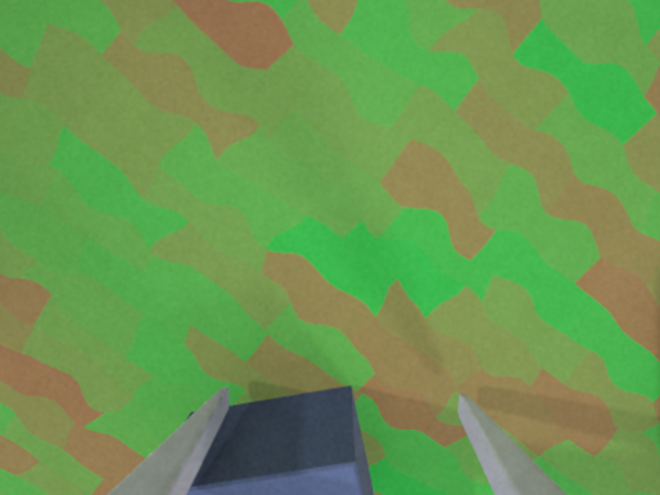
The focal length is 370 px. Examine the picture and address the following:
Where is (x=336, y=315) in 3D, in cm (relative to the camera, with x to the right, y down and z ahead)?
(0.2, 2.0, 10.6)

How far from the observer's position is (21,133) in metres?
0.097

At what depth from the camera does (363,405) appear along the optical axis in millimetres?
113

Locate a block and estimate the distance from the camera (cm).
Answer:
(284, 463), 8.5 cm

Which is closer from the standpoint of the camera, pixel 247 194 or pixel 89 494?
pixel 247 194

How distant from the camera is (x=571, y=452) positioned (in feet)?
0.377

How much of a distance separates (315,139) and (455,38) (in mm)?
42

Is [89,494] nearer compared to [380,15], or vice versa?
[380,15]

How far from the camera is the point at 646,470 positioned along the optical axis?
11.6cm

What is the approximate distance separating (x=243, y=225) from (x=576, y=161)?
0.295 feet

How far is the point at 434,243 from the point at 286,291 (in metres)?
0.044

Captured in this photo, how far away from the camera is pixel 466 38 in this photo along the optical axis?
90 mm

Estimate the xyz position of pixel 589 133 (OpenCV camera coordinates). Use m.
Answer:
(0.067, -0.029, 0.094)

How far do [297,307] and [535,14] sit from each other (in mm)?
96

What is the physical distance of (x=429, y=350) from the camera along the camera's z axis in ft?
0.355

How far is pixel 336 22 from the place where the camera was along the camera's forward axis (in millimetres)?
90

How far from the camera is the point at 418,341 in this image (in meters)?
0.108
